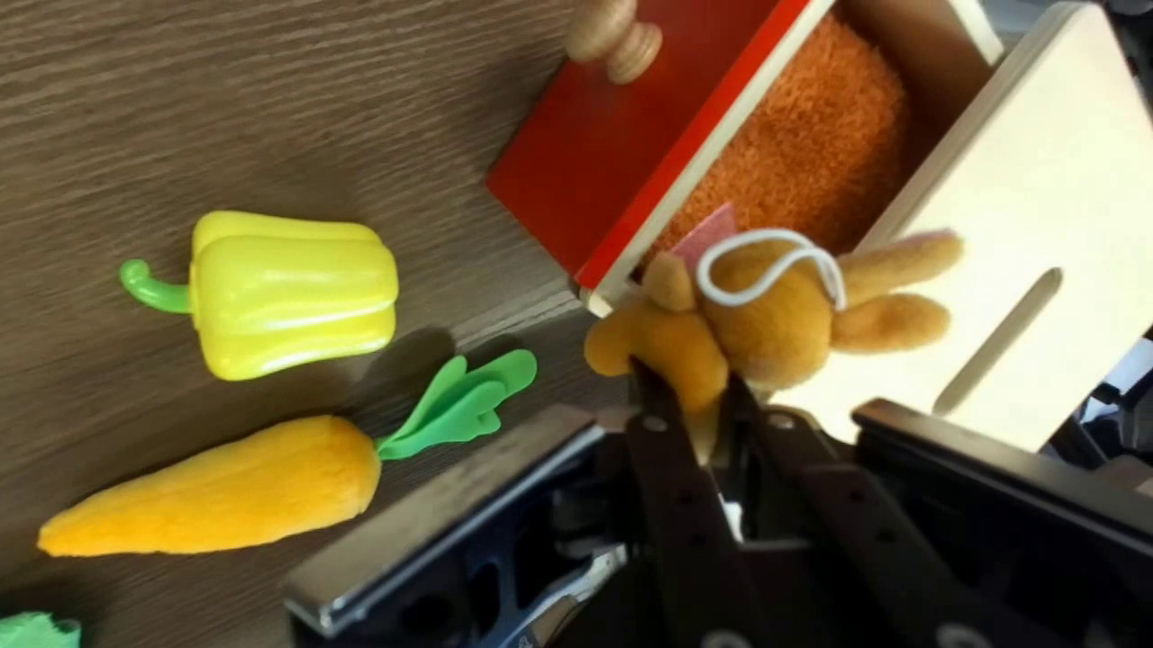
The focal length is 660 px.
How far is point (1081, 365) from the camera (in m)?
0.249
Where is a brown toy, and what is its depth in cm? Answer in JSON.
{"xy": [767, 338], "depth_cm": 14.8}
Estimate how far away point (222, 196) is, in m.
0.215
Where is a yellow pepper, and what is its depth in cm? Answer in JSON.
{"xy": [285, 295], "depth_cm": 19.1}
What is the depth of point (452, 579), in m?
0.089
